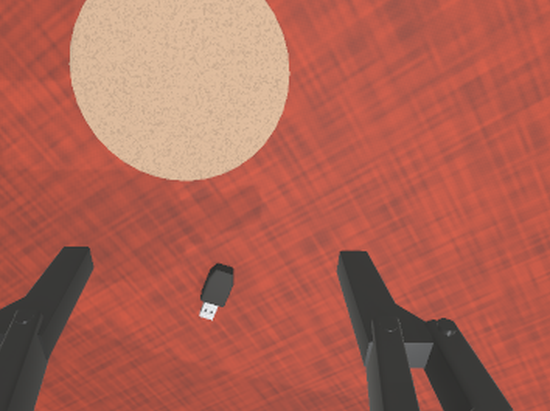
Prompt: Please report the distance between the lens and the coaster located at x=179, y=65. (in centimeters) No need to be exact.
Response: 18 cm

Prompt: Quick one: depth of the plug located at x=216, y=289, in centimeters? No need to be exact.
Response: 22 cm

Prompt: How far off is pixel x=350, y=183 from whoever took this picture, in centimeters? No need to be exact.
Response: 21 cm

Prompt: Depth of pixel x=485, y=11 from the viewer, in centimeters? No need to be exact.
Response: 18 cm

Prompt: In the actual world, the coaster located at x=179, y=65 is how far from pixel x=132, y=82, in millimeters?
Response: 23 mm

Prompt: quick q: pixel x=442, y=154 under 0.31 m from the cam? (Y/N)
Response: Y

